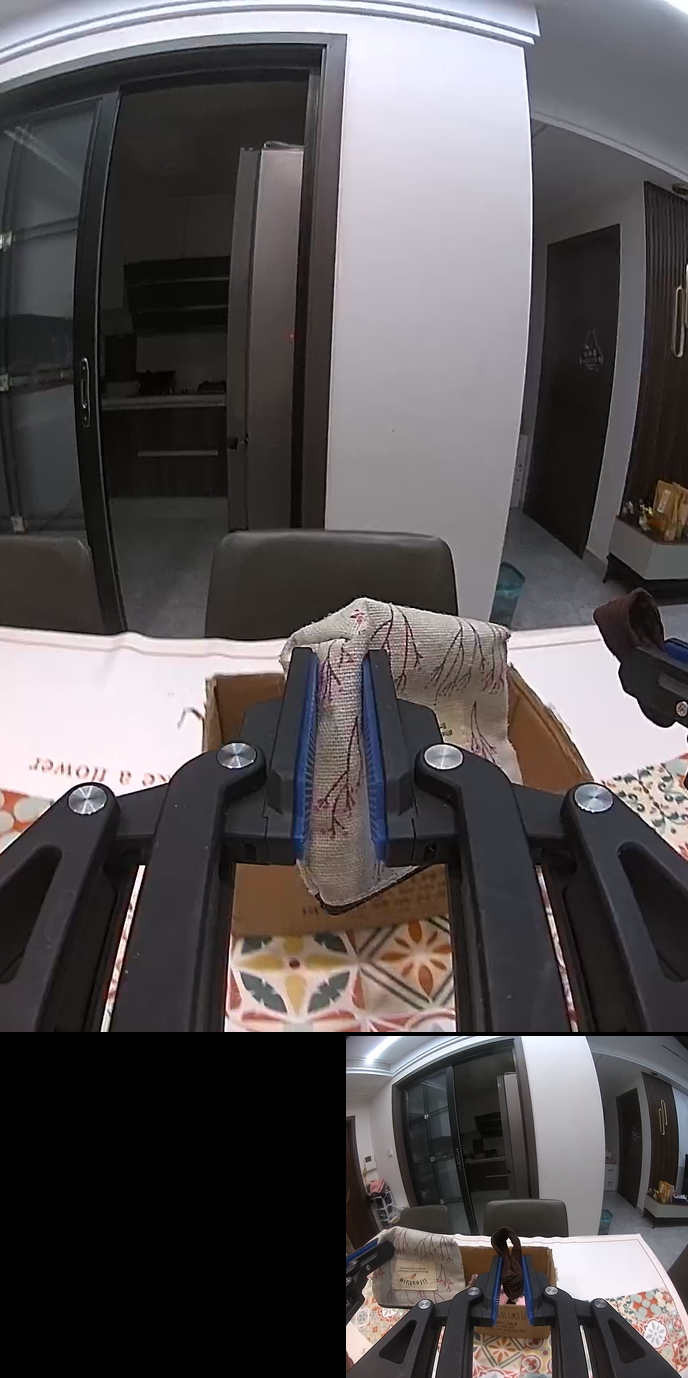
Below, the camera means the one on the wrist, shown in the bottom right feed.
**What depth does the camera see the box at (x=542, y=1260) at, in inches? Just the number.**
13.2

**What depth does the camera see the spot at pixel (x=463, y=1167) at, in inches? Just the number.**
59.6

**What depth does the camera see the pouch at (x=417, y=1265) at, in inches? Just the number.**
4.8

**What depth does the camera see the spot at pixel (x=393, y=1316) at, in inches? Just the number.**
11.0

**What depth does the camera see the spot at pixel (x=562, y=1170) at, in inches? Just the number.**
51.0

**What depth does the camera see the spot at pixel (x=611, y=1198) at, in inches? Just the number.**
110.8

